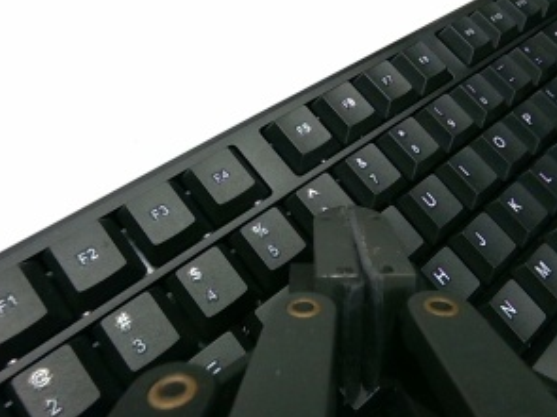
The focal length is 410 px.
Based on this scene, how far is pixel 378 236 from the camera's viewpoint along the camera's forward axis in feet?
0.273

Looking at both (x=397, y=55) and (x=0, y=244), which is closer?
(x=0, y=244)

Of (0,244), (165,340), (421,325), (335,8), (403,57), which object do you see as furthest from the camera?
(335,8)

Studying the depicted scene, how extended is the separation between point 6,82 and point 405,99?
0.134 metres

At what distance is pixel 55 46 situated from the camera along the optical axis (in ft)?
0.507

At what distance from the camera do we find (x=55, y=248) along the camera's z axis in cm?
10.0

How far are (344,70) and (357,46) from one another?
4.4 centimetres

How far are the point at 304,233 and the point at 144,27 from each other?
0.110 meters

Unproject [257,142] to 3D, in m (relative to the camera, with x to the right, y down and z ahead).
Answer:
(-0.006, -0.020, 0.123)

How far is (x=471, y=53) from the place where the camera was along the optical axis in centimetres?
14.9

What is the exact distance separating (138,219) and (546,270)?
0.379 feet

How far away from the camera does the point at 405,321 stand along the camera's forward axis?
69 millimetres

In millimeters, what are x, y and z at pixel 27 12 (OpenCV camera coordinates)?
(-92, -73, 160)

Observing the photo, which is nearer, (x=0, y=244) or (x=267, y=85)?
(x=0, y=244)

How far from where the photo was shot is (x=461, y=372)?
0.173ft

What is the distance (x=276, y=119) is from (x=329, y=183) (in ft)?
0.084

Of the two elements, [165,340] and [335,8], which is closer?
[165,340]

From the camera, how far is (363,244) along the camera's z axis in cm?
8.1

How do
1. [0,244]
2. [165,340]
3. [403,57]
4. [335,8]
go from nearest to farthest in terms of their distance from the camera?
[165,340] → [0,244] → [403,57] → [335,8]

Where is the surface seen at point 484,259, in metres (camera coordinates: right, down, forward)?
(0.060, 0.015, 0.113)

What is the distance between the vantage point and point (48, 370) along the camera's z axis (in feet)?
0.293

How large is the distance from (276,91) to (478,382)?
0.130m

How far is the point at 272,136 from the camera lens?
12.4cm
